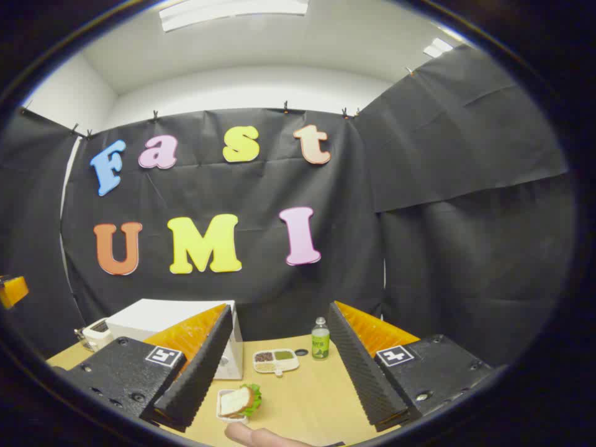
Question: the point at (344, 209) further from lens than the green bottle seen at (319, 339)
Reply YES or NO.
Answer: YES

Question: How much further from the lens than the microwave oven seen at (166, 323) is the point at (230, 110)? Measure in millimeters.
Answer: 516 millimetres

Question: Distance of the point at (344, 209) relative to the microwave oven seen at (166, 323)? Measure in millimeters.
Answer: 969 millimetres

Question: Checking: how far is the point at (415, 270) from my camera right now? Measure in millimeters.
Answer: 796 millimetres

